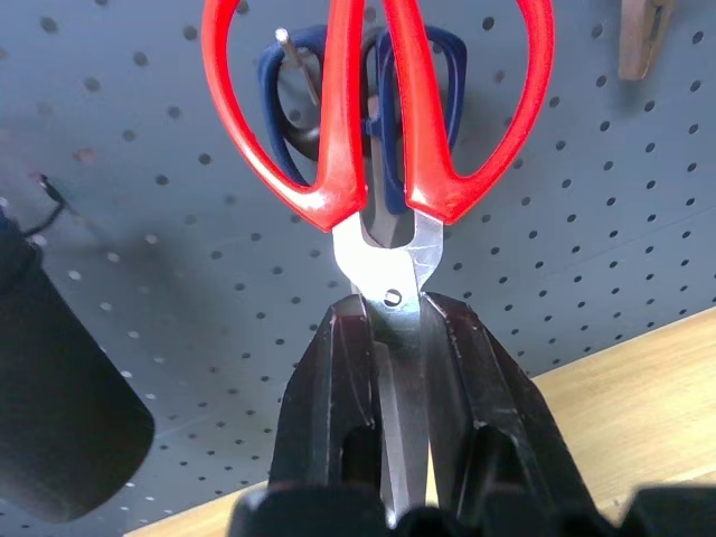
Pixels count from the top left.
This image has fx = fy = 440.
Query: How far is point 337,382 from me, looking through this camera?
A) 7 cm
B) 4 cm
Result: A
Query: How far is point 265,231 from me, looking through this camera?
A) 23 cm
B) 12 cm
C) 46 cm
Result: A
Query: How far is point 697,385 from me, looking through this camera?
A) 45 cm
B) 72 cm
C) 117 cm
D) 28 cm
Result: D
Query: How far is point 224,464 from me, looking through this camera?
A) 18 cm
B) 35 cm
Result: B
Query: How far is point 681,67 from me, looking through this camera?
A) 21 cm
B) 42 cm
Result: A
Query: How far is point 476,416 from me, looking through this camera?
A) 3 cm
B) 6 cm
Result: B
Query: please estimate depth for point 78,265
A) 15 cm
B) 23 cm
C) 10 cm
Result: B
